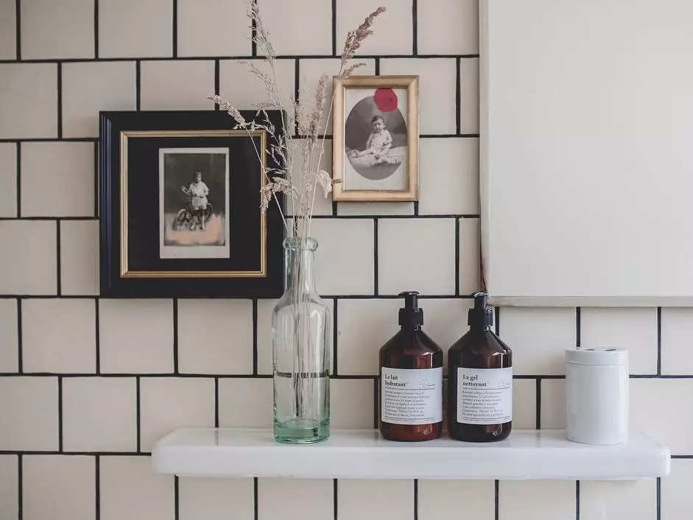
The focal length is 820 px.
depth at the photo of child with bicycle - 107 centimetres
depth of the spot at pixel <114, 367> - 108 centimetres
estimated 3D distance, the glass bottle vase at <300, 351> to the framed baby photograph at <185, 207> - 25 centimetres
